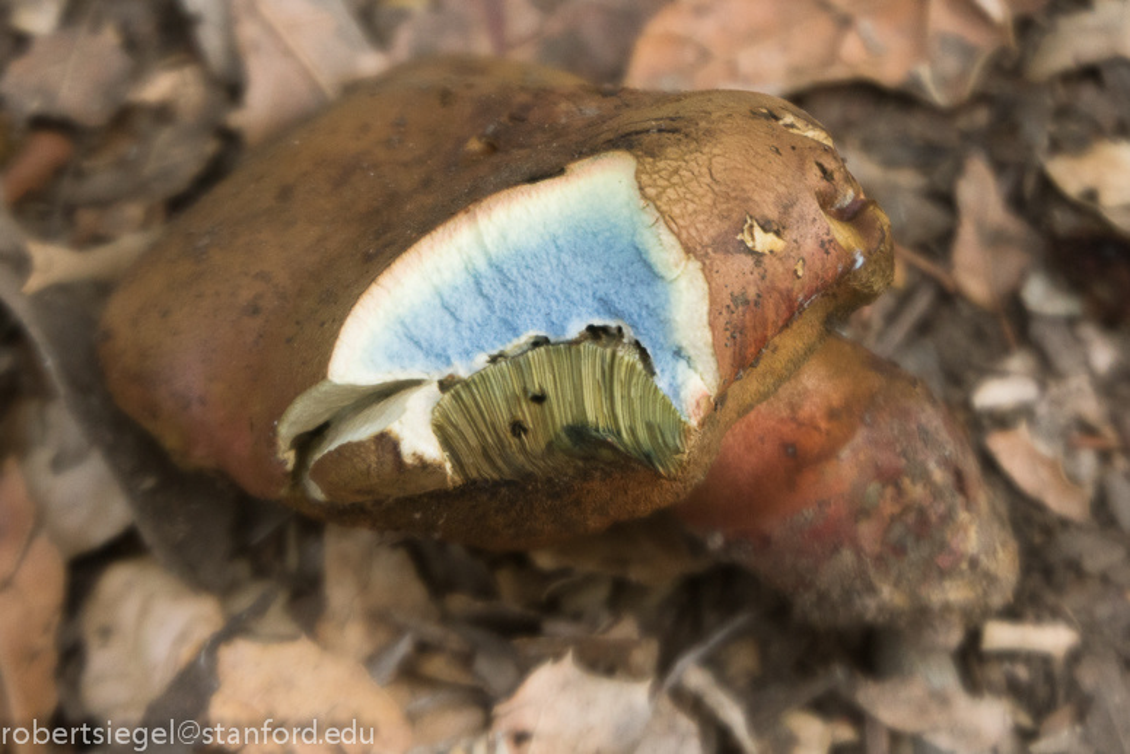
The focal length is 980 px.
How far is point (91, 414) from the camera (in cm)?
16.6
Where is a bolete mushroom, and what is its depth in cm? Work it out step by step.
Location: (492, 299)
Opposite edges: (107, 369), (888, 229)
Span in pixels = √((888 − 107)² + (369 − 229)²) = 793 px
Physical span ≈ 10.8 cm
Distance from the camera = focal length × physical span ÷ span in pixels = 980 × 10.8 ÷ 793 = 13.3 cm
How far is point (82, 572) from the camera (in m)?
0.182
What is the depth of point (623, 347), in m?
0.123
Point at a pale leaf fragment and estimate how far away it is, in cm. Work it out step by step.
Location: (140, 636)
Opposite edges: (96, 716), (172, 575)
Span in pixels = √((172 − 96)² + (716 − 575)²) = 160 px
Physical span ≈ 2.9 cm
Distance from the camera = focal length × physical span ÷ span in pixels = 980 × 2.9 ÷ 160 = 17.8 cm
